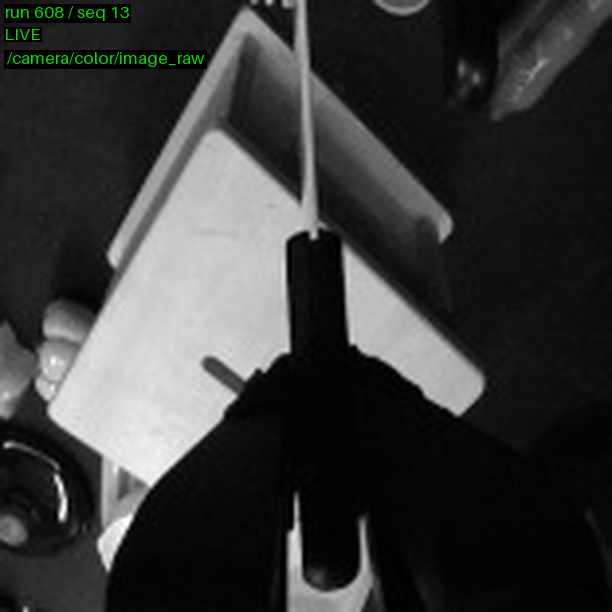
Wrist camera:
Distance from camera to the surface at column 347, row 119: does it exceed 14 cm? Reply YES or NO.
YES
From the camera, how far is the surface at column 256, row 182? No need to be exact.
23 cm
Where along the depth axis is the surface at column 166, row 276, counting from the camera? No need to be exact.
25 cm
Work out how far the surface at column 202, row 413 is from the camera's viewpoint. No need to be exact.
29 cm
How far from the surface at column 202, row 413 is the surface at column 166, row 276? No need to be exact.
6 cm
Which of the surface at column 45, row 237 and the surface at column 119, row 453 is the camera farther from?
the surface at column 45, row 237
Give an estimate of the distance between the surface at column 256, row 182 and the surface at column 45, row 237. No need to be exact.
20 cm
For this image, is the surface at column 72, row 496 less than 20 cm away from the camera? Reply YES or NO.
NO
